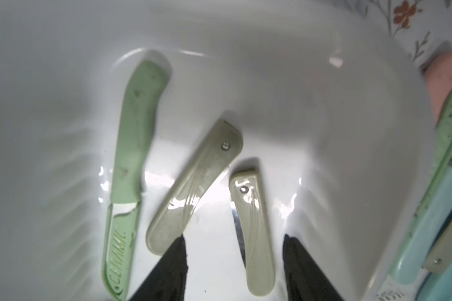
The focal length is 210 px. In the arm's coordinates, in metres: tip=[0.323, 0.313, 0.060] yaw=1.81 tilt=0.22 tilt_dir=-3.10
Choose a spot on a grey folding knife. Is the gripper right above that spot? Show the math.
Grey folding knife: at (196, 186)
Spot straight below the gripper: (237, 192)
Gap right in the picture ~ -0.028 m
Gap up in the picture ~ 0.004 m
Picture right, in the arm's axes = (cos(yaw), sin(yaw)) = (cos(1.81), sin(1.81)) = (-0.237, 0.972)
Picture up, in the arm's axes = (-sin(yaw), cos(yaw)) = (-0.972, -0.237)
Move = gap right * picture right + gap up * picture up = -0.028 * (-0.237, 0.972) + 0.004 * (-0.972, -0.237) = (0.003, -0.028) m
New position = tip + move = (0.323, 0.313) + (0.003, -0.028) = (0.326, 0.285) m
Length of the move = sqrt(0.003**2 + (-0.028)**2) = 0.028 m
Lined up (within 0.02 m)? 0.028 >= 0.02, so no
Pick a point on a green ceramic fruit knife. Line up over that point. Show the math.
Green ceramic fruit knife: at (131, 129)
Spot straight below the gripper: (237, 192)
Gap right in the picture ~ -0.063 m
Gap up in the picture ~ 0.043 m
Picture right, in the arm's axes = (cos(yaw), sin(yaw)) = (cos(1.81), sin(1.81)) = (-0.237, 0.972)
Picture up, in the arm's axes = (-sin(yaw), cos(yaw)) = (-0.972, -0.237)
Move = gap right * picture right + gap up * picture up = -0.063 * (-0.237, 0.972) + 0.043 * (-0.972, -0.237) = (-0.027, -0.071) m
New position = tip + move = (0.323, 0.313) + (-0.027, -0.071) = (0.296, 0.242) m
Length of the move = sqrt((-0.027)**2 + (-0.071)**2) = 0.076 m
Lined up to begin with (within 0.02 m)? 0.076 >= 0.02, so no
